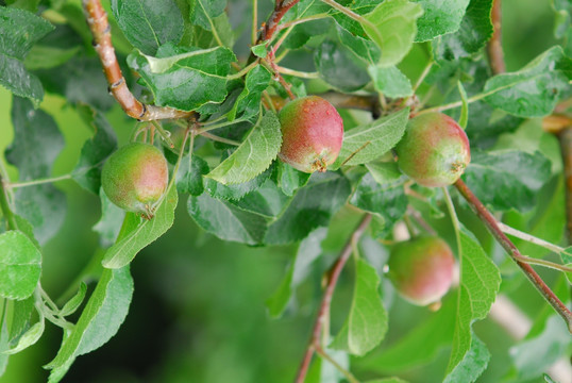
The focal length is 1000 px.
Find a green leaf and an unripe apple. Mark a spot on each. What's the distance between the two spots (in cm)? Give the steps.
Green leaf: at (185, 76), depth ~ 48.3 cm
Unripe apple: at (310, 133), depth ~ 48.7 cm
Offset in the image plane ~ 6.7 cm
Depth offset = 48.7 - 48.3 = 0.4 cm
Straight-line distance = sqrt(offset in the image plane**2 + depth offset**2) = sqrt(6.7**2 + 0.4**2) = 6.7 cm
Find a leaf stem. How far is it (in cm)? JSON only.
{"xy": [40, 181], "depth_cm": 60.1}
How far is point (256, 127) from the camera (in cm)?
50.3
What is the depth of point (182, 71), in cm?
48.2
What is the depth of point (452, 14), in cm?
49.8
